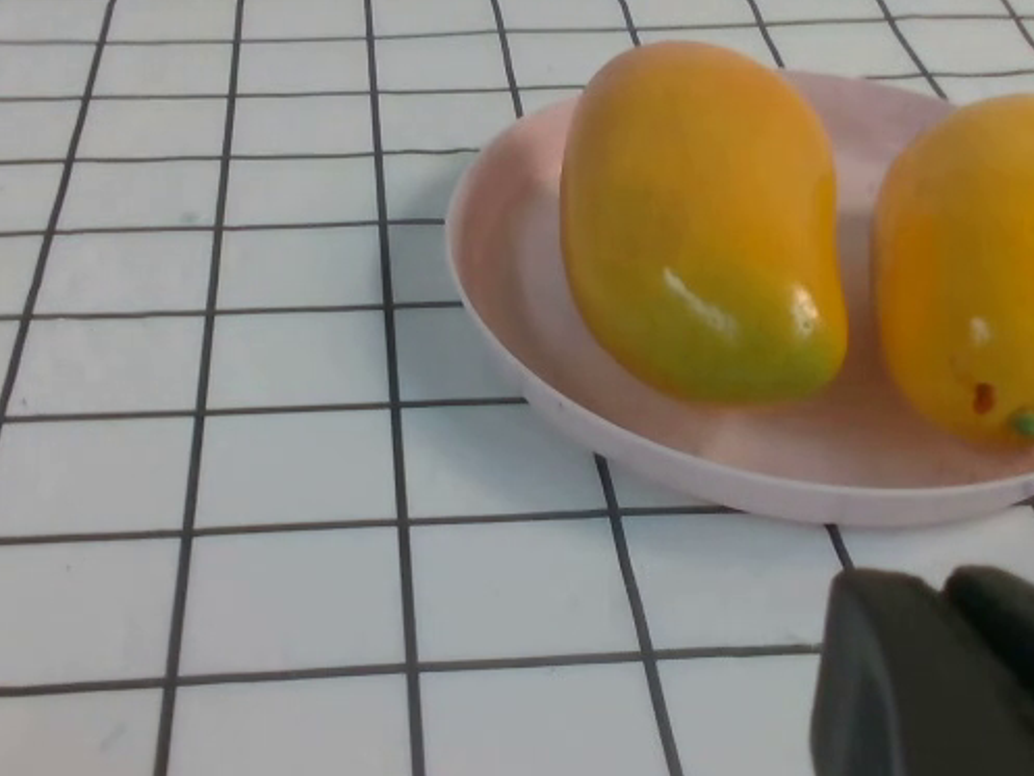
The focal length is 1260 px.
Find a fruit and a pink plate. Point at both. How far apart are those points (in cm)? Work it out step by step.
Fruit: pixel (695, 173), depth ≈ 28.9 cm
Pink plate: pixel (849, 454), depth ≈ 30.1 cm
Gap in the image plane ≈ 7.5 cm
Depth gap = 30.1 − 28.9 = 1.2 cm
Total distance = √(gap in the image plane² + depth gap²) = √(7.5² + 1.2²) = 7.6 cm
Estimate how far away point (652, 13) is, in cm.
48.3
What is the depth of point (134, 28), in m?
0.466
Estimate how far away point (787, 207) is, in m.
0.285
